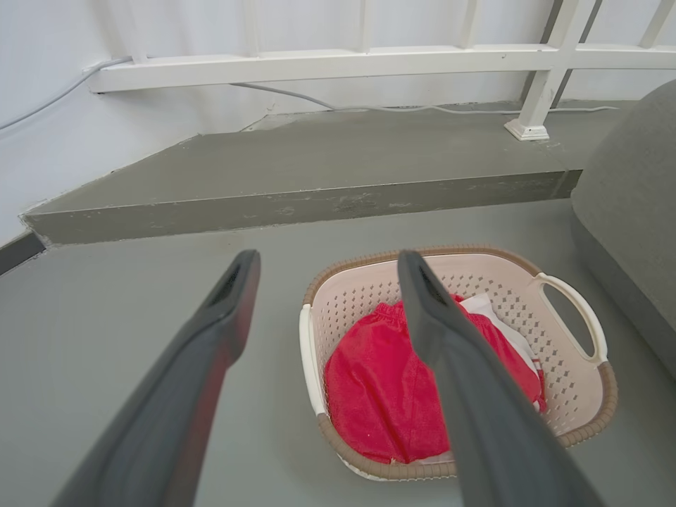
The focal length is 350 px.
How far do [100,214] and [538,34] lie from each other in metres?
0.99

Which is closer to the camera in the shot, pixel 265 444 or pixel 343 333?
pixel 265 444

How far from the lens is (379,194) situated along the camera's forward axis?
654 mm

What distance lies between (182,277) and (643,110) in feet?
2.33

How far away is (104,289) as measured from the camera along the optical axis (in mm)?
548

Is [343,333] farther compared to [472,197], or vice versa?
[472,197]

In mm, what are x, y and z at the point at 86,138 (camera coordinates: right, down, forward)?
(-449, -206, 570)

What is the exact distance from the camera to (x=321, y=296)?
16.55 inches

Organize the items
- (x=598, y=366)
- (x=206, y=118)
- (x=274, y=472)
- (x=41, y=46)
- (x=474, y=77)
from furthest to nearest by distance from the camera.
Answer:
(x=474, y=77)
(x=206, y=118)
(x=41, y=46)
(x=274, y=472)
(x=598, y=366)

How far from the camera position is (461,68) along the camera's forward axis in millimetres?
639

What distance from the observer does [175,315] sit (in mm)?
522

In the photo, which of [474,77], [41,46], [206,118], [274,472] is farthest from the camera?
[474,77]

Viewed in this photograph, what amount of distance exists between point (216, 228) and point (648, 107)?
677 mm

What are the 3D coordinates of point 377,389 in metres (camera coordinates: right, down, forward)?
(0.044, 0.154, 0.399)

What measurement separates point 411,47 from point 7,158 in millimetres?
707

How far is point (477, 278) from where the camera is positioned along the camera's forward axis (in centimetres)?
47.2

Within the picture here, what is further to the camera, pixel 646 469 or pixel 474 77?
pixel 474 77

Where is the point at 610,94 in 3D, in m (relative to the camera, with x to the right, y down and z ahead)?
(0.747, -0.438, 0.939)

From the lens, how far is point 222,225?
0.64m

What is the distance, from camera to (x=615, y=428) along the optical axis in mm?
430

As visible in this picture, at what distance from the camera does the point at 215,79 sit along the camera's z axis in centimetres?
57.0

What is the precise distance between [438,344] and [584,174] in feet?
1.95

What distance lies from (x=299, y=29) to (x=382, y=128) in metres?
0.28
